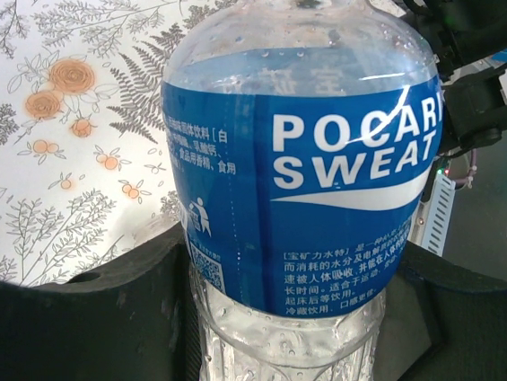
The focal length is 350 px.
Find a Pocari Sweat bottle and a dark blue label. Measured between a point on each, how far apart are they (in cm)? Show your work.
Pocari Sweat bottle: pixel (303, 99), depth ≈ 6.0 cm
Dark blue label: pixel (299, 189), depth ≈ 6.4 cm
Gap across the image ≈ 1.6 cm
Depth gap = 6.4 - 6.0 = 0.4 cm
Total distance = sqrt(gap across the image^2 + depth gap^2) = sqrt(1.6^2 + 0.4^2) = 1.6 cm
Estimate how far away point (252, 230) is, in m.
0.070
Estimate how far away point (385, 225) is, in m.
0.074
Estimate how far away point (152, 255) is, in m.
0.089
